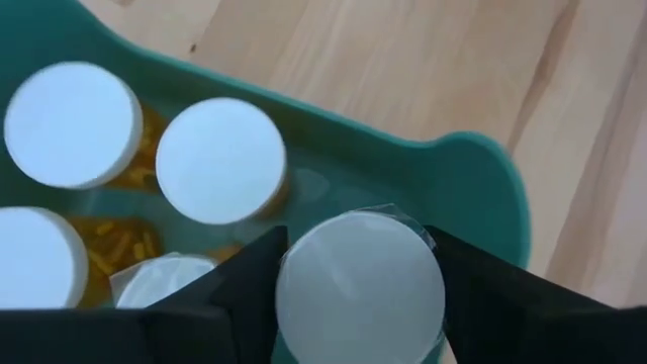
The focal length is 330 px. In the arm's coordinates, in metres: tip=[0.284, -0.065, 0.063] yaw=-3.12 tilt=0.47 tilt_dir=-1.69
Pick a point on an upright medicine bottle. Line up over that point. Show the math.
Upright medicine bottle: at (360, 283)
Spot straight below the gripper: (356, 242)
Gap right in the picture ≈ -0.003 m
Gap up in the picture ≈ -0.009 m
Picture right, in the arm's axes = (cos(yaw), sin(yaw)) = (cos(-3.12), sin(-3.12)) = (-1.000, -0.022)
Picture up, in the arm's axes = (-sin(yaw), cos(yaw)) = (0.022, -1.000)
Move = gap right × picture right + gap up × picture up = -0.003 × (-1.000, -0.022) + (-0.009) × (0.022, -1.000) = (0.003, 0.009) m
New position = tip + move = (0.284, -0.065) + (0.003, 0.009) = (0.287, -0.056) m
Length of the move = √(0.003² + 0.009²) = 0.009 m
Already lined up (within 0.02 m)? 0.009 < 0.02, so yes
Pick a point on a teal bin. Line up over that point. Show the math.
Teal bin: at (475, 192)
Spot straight below the gripper: (356, 242)
Gap right in the picture ≈ 0.045 m
Gap up in the picture ≈ 0.017 m
Picture right, in the arm's axes = (cos(yaw), sin(yaw)) = (cos(-3.12), sin(-3.12)) = (-1.000, -0.022)
Picture up, in the arm's axes = (-sin(yaw), cos(yaw)) = (0.022, -1.000)
Move = gap right × picture right + gap up × picture up = 0.045 × (-1.000, -0.022) + 0.017 × (0.022, -1.000) = (-0.045, -0.018) m
New position = tip + move = (0.284, -0.065) + (-0.045, -0.018) = (0.239, -0.083) m
Length of the move = √((-0.045)² + (-0.018)²) = 0.048 m
Already lined up (within 0.02 m)? 0.048 ≥ 0.02, so no
